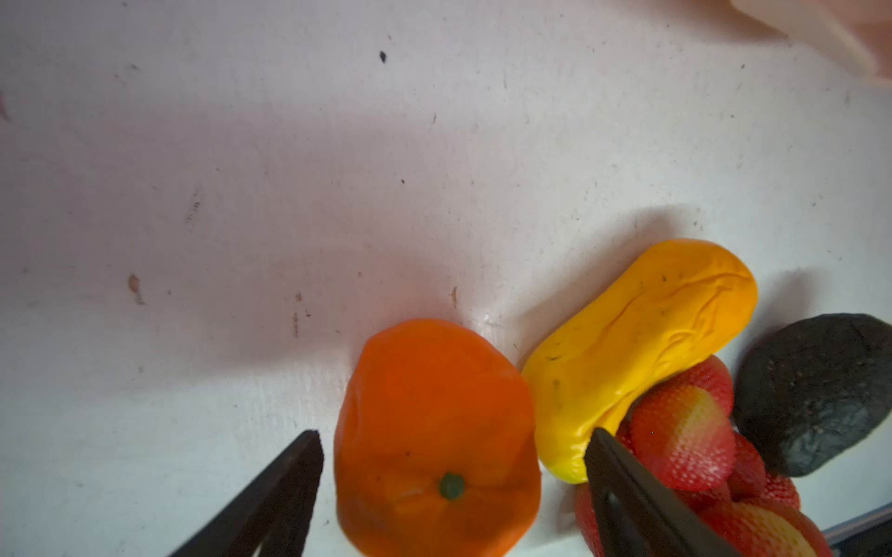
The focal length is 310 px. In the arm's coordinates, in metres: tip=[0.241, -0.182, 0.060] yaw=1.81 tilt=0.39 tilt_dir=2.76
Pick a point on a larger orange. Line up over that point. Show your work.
Larger orange: pixel (424, 385)
Going straight down, the gripper lands at: (445, 454)
Offset right in the picture ≈ -0.006 m
Offset up in the picture ≈ 0.019 m
Picture right, in the arm's axes = (cos(yaw), sin(yaw)) = (cos(1.81), sin(1.81)) = (-0.237, 0.972)
Picture up, in the arm's axes = (-sin(yaw), cos(yaw)) = (-0.972, -0.237)
Move = offset right × picture right + offset up × picture up = -0.006 × (-0.237, 0.972) + 0.019 × (-0.972, -0.237) = (-0.017, -0.010) m
Target = tip + move = (0.241, -0.182) + (-0.017, -0.010) = (0.224, -0.192) m
Distance to move = √((-0.017)² + (-0.010)²) = 0.01972 m
Lined up before moving (within 0.02 m)? 0.01972 < 0.02, so yes
